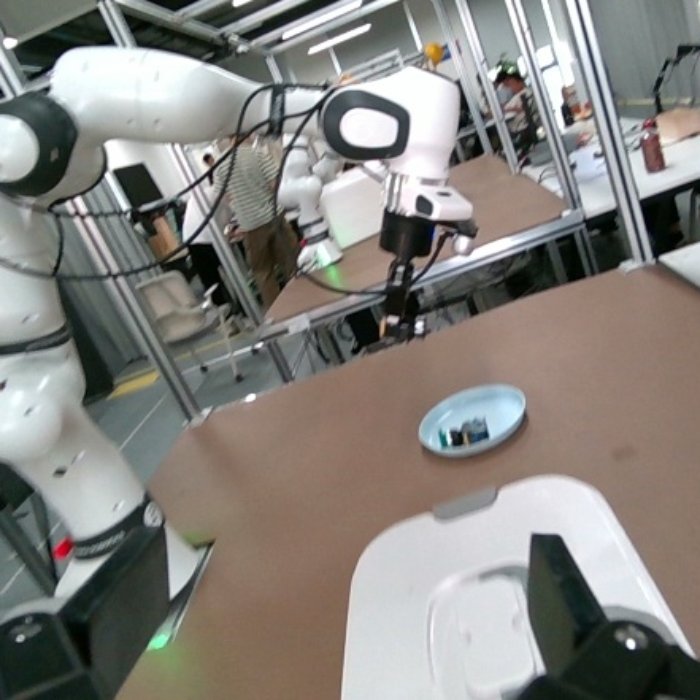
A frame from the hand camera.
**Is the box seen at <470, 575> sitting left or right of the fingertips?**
right

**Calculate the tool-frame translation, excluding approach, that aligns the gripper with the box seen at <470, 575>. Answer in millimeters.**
77 to the right, 187 down

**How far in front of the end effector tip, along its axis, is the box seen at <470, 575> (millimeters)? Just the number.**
319

